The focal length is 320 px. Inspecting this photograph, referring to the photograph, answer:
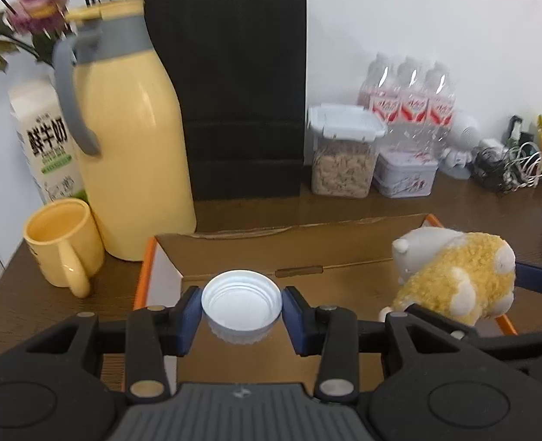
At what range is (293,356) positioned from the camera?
0.982 ft

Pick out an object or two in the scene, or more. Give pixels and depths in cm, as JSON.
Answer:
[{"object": "black paper bag", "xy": [240, 94], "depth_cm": 43.6}, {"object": "milk carton", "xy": [46, 142], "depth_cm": 36.7}, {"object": "tin", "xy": [406, 172], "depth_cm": 51.0}, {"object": "food container", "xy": [345, 155], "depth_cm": 48.2}, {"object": "open cardboard box", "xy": [288, 245], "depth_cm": 36.5}, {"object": "yellow mug", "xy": [63, 245], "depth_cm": 30.8}]

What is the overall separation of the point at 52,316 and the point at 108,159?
201 mm

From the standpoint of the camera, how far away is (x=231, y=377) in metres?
0.277

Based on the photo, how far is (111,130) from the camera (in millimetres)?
293

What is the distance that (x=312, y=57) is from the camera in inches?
20.19

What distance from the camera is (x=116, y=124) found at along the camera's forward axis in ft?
0.962

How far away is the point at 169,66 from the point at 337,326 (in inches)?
17.03

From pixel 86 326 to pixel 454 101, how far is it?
0.664 m

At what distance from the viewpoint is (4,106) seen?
1.527 ft

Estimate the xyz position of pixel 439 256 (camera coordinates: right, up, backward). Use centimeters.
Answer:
(11.4, -2.4, -19.7)

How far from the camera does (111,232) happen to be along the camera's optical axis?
0.371m

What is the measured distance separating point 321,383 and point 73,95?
0.295m

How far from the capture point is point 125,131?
301mm

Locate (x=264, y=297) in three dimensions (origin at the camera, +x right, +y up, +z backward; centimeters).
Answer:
(-0.3, -3.3, -13.9)

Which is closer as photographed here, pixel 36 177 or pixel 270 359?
pixel 270 359

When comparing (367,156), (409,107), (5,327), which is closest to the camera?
(5,327)

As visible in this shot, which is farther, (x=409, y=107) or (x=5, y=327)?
(x=409, y=107)
